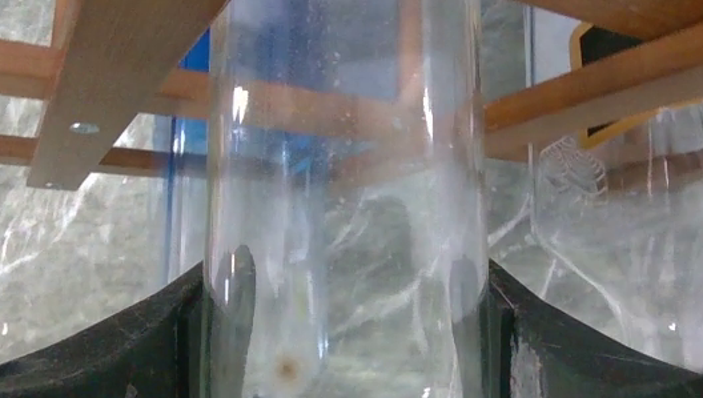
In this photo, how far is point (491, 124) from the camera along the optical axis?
15.7 cm

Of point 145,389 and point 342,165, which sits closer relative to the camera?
point 145,389

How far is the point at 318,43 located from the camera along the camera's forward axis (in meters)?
0.11

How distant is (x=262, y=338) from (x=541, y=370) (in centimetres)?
5.7

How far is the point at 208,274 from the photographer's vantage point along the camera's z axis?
0.12 meters

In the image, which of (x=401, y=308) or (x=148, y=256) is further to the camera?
(x=148, y=256)

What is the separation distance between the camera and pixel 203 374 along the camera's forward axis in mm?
107

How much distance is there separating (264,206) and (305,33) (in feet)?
0.11

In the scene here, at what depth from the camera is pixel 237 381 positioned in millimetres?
113

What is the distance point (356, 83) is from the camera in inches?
4.42

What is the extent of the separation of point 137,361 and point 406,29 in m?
0.08

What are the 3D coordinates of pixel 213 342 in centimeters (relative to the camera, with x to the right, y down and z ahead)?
(-2.6, 2.7, 10.9)

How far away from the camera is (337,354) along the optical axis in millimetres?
113

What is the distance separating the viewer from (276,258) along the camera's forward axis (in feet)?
0.37

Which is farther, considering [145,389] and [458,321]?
[458,321]

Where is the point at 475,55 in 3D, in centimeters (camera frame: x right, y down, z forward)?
(2.7, -3.1, 12.4)

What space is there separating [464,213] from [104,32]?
75 mm

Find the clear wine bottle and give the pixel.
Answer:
[345, 185]
